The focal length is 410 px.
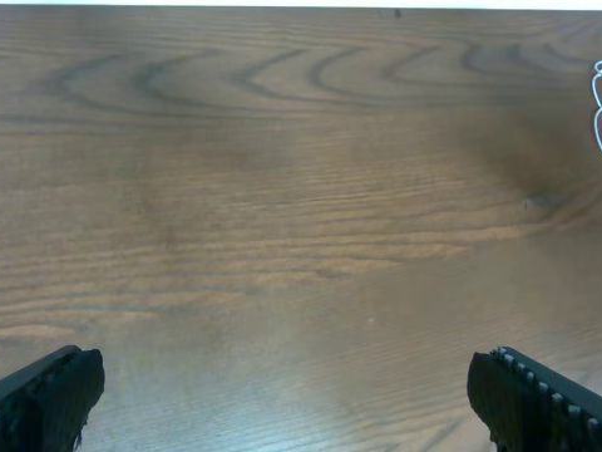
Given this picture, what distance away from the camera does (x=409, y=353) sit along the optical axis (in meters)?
0.453

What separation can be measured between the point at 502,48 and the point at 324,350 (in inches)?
20.57

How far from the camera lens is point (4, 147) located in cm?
38.4

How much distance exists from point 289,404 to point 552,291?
371 mm

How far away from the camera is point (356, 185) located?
1.598 feet

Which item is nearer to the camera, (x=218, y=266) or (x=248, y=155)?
(x=218, y=266)

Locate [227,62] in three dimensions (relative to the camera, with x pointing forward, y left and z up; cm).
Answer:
(47.8, 8.7, 19.3)

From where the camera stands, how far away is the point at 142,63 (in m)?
0.447

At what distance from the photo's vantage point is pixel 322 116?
1.632 feet

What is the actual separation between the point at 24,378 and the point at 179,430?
0.341 meters

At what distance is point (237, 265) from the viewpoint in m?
0.422

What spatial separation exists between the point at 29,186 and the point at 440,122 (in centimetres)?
48.8

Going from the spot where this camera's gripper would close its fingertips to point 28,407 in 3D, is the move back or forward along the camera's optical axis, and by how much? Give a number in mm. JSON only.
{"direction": "back", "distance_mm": 22}

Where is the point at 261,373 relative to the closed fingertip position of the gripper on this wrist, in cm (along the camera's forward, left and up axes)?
(30.7, 3.6, -11.2)

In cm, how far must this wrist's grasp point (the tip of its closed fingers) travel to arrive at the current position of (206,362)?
32.3

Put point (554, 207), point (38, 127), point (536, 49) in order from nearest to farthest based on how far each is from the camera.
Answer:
1. point (38, 127)
2. point (554, 207)
3. point (536, 49)

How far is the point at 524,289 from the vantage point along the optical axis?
0.520 m

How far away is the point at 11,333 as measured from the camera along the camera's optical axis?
1.146ft

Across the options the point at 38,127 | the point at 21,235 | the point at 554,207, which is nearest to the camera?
the point at 21,235

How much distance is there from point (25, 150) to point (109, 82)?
0.111 metres

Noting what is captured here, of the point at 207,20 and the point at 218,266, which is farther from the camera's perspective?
the point at 207,20

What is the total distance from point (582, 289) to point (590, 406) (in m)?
0.580

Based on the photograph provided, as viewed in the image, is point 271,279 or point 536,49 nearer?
point 271,279

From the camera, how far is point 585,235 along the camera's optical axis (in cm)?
57.1

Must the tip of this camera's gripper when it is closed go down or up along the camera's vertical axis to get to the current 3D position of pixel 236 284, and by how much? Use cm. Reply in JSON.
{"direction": "down", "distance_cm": 2.6}

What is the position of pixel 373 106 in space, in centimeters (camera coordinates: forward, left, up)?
(52.3, -9.1, 15.3)

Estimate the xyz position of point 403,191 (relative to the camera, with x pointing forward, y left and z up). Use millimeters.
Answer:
(503, -125, 42)
